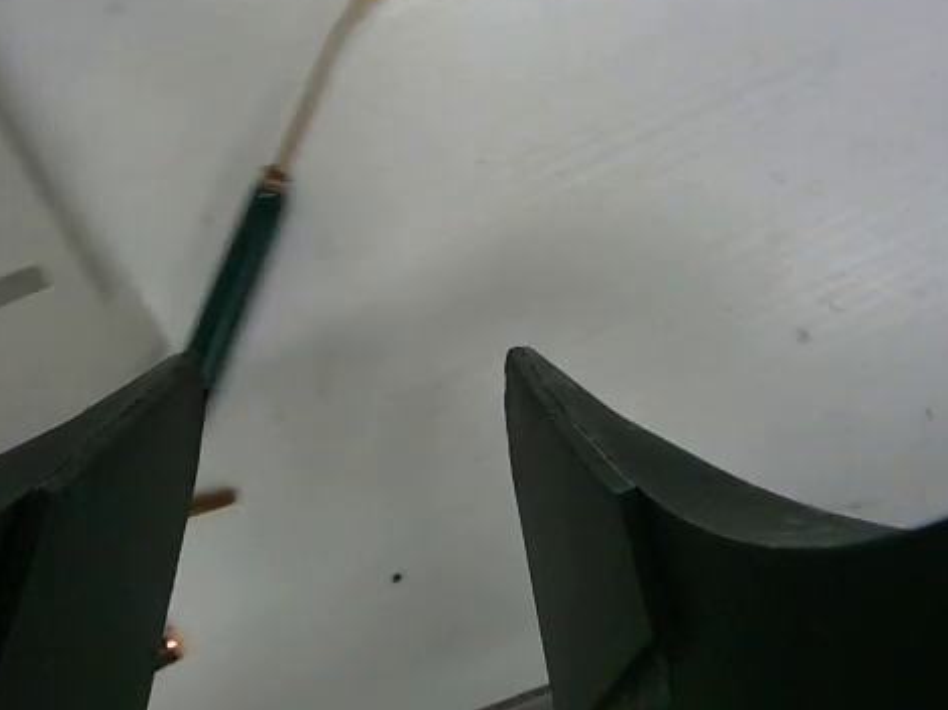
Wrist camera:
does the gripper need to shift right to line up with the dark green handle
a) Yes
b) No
b)
